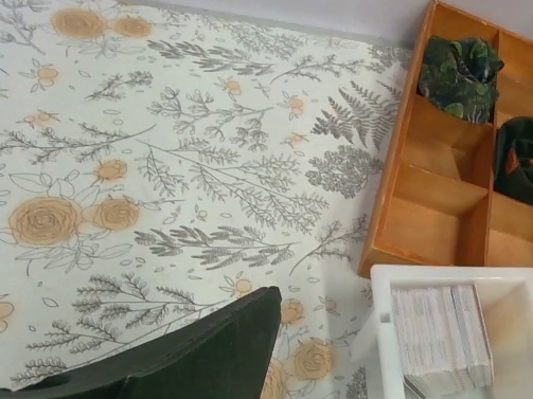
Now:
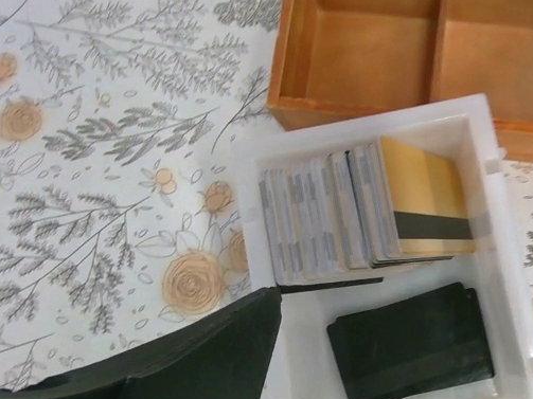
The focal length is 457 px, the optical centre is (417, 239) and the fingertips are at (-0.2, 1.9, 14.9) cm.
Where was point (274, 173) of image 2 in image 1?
[403, 291]
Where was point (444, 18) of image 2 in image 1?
[486, 220]
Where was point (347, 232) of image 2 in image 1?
[453, 341]
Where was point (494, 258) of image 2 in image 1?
[532, 388]
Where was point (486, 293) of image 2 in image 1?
out of view
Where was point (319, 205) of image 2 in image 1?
[435, 320]
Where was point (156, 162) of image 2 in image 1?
[238, 273]
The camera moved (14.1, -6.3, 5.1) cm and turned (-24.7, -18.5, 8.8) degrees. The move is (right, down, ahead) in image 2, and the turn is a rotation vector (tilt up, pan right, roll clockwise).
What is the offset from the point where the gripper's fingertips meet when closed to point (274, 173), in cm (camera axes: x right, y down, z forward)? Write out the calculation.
Match in image 1: (403, 291)
Lens distortion: small
Corrected for the turn = (403, 291) rotated by (24.7, 18.5, -8.8) degrees = (552, 75)
Disparity in x = 552 - 274 = 278 px
Pixels from centre = 552 - 417 = 135 px
Depth = (focal length · move right - pixels from centre · move ahead) / disparity = (457 · 14.1 - 135 · 5.1) / 278 = (6443.7 - 688.5) / 278 = 5755.2 / 278 = 20.7 cm
Right of the camera = (x - centre x) · depth / focal length = (274 - 417) · 20.7 / 457 = -6.5 cm
Down from the camera = (y - centre y) · depth / focal length = (173 - 239) · 20.7 / 457 = -3.0 cm
From the fingertips = (right, down, depth) - fingertips = (-6.5, -3.0, 20.7) - (-0.2, 1.9, 14.9) = (-6.3, -4.9, 5.8) cm
Would the fingertips close on that exact spot? no
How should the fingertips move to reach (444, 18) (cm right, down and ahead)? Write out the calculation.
Match in image 1: (486, 220)
Lens distortion: small
Corrected for the turn = (486, 220) rotated by (24.7, 18.5, -8.8) degrees = (652, -39)
Disparity in x = 652 - 444 = 208 px
Pixels from centre = 652 - 417 = 235 px
Depth = (focal length · move right - pixels from centre · move ahead) / disparity = (457 · 14.1 - 235 · 5.1) / 208 = (6443.7 - 1198.5) / 208 = 5245.2 / 208 = 25.2 cm
Right of the camera = (x - centre x) · depth / focal length = (444 - 417) · 25.2 / 457 = 1.5 cm
Down from the camera = (y - centre y) · depth / focal length = (18 - 239) · 25.2 / 457 = -12.2 cm
From the fingertips = (right, down, depth) - fingertips = (1.5, -12.2, 25.2) - (-0.2, 1.9, 14.9) = (1.7, -14.1, 10.3) cm
Would the fingertips close on that exact spot? no
